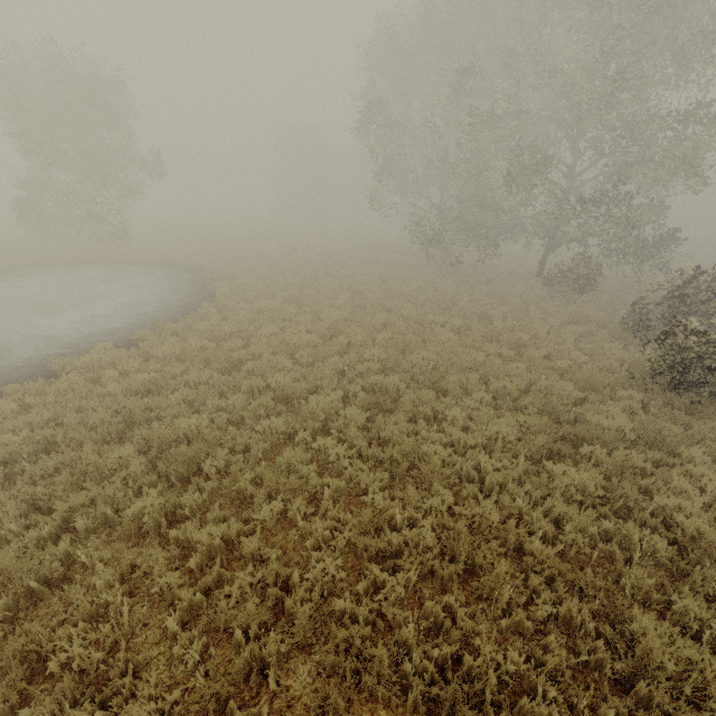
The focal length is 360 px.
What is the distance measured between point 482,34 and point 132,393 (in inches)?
924

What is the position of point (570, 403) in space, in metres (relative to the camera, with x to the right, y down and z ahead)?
(5.33, 1.14, 9.01)

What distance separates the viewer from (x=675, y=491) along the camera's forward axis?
625 cm

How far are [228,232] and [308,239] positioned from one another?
880 cm

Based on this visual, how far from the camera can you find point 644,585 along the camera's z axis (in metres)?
4.76

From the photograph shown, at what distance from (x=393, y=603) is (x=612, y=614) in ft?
8.76

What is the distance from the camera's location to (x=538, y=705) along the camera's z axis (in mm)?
3666

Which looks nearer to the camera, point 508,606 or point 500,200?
point 508,606

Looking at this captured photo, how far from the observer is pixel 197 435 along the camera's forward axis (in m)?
6.87

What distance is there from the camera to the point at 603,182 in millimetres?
19922

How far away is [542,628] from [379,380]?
5.92 m

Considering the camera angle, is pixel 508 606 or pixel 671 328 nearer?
pixel 508 606

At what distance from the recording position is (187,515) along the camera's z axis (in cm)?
562

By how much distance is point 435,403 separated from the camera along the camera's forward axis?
28.0 ft

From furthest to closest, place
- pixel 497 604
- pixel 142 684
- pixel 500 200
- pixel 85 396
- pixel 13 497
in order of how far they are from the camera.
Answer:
pixel 500 200
pixel 85 396
pixel 13 497
pixel 497 604
pixel 142 684

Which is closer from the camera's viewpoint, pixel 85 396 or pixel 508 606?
pixel 508 606

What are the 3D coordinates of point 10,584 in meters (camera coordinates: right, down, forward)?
(-4.22, 2.75, 4.35)

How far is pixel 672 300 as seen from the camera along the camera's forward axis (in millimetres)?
13773

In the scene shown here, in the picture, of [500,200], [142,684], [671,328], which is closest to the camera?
[142,684]

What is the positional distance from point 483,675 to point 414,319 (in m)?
11.6

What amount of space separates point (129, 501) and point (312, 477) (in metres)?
2.86

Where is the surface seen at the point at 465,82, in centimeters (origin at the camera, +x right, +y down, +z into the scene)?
(526, -1344, 1745)

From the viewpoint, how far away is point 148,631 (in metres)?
4.25
